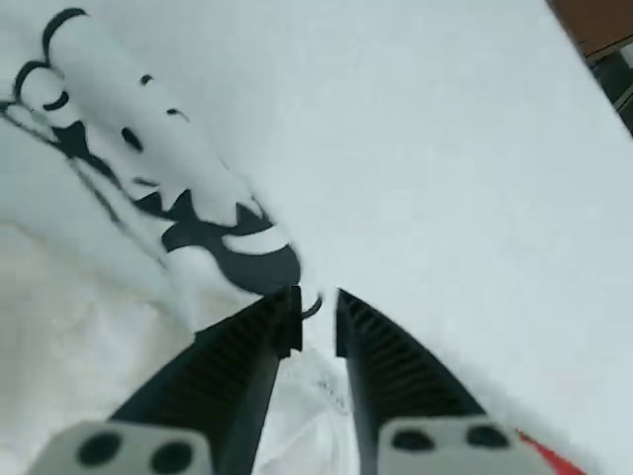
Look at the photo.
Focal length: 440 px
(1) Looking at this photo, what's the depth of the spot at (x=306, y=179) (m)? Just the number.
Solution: 0.214
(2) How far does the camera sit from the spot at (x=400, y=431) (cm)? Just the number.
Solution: 7.7
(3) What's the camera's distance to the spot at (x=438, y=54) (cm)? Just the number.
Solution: 24.8
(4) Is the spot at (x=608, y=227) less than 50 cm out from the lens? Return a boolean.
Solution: True
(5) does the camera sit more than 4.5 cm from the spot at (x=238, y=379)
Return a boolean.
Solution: True
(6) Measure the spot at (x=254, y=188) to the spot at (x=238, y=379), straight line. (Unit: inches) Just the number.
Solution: 4.9
